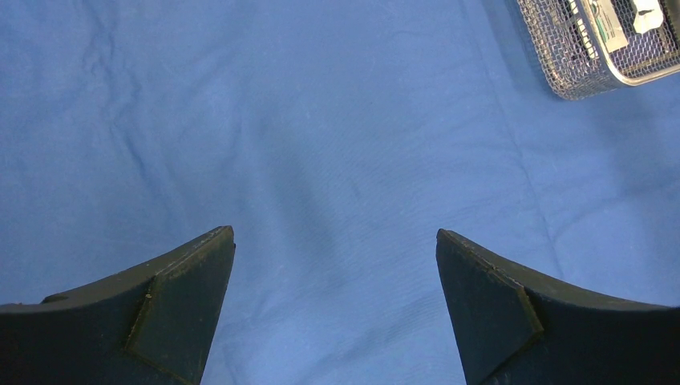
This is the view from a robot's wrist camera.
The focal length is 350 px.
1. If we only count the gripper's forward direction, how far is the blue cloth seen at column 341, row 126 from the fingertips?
5.9in.
